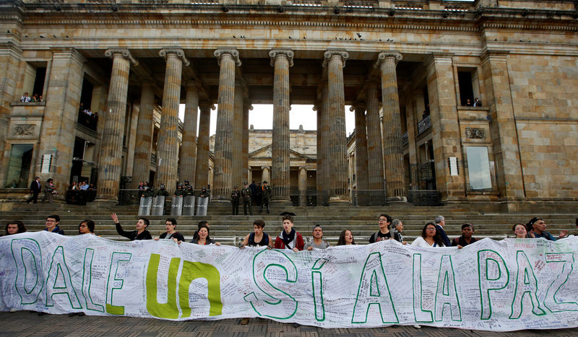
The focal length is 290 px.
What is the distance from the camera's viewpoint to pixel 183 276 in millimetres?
4906

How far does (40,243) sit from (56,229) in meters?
1.00

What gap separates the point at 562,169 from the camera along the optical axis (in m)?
16.7

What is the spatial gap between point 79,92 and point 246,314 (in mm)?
19948

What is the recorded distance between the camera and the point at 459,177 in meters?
16.8

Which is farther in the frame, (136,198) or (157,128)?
(157,128)

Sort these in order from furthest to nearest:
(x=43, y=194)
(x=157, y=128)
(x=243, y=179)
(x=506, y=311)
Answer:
(x=157, y=128)
(x=243, y=179)
(x=43, y=194)
(x=506, y=311)

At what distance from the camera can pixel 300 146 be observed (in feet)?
148

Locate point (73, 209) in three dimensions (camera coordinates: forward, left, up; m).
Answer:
(14.49, 10.86, -2.07)

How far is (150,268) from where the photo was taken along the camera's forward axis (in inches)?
195

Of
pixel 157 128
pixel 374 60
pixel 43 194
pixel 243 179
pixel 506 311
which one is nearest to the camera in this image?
pixel 506 311

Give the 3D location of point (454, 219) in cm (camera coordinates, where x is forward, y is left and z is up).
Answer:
(1310, -754, -233)

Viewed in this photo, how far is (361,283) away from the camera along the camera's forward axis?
468 centimetres

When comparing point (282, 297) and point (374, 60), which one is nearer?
point (282, 297)

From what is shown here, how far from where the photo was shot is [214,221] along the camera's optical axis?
12055 millimetres

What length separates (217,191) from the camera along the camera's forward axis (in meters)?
16.3

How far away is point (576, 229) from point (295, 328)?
1328 cm

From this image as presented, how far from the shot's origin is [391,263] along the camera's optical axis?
4.72 m

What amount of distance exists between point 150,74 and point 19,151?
30.3ft

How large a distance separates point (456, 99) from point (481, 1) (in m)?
6.38

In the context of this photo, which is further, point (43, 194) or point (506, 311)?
point (43, 194)

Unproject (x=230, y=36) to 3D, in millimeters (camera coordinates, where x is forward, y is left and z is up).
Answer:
(17781, 3636, 8165)

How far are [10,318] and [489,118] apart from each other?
862 inches
